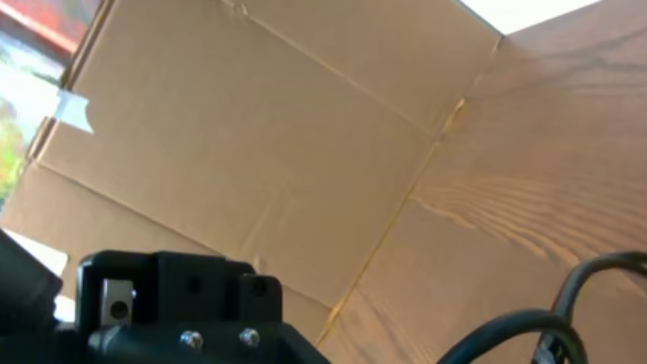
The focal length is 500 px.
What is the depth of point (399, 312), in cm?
73.7
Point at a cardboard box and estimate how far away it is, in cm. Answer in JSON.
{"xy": [274, 86], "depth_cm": 85.2}
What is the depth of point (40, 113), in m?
0.803
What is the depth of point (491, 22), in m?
0.882
